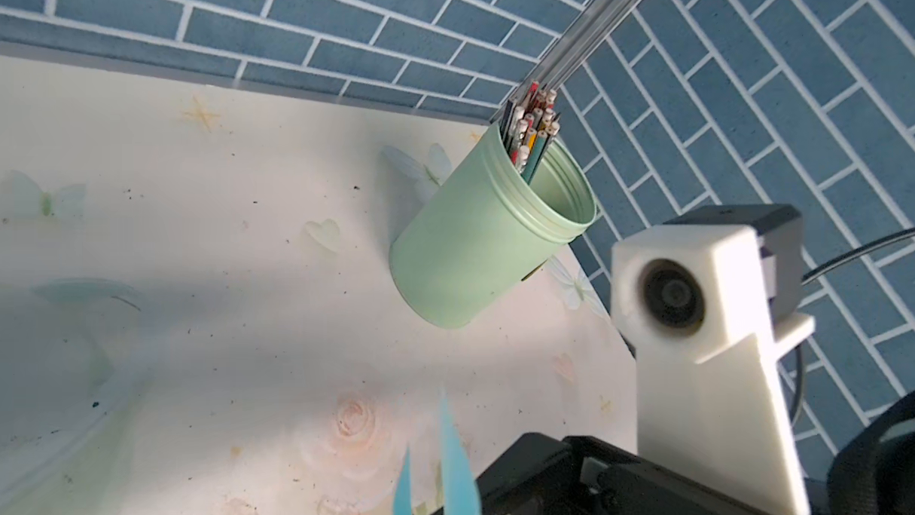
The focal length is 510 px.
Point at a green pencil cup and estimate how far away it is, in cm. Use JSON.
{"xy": [495, 224], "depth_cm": 37.9}
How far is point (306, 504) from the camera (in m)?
0.321
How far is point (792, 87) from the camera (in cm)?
52.9
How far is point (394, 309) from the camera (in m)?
0.442
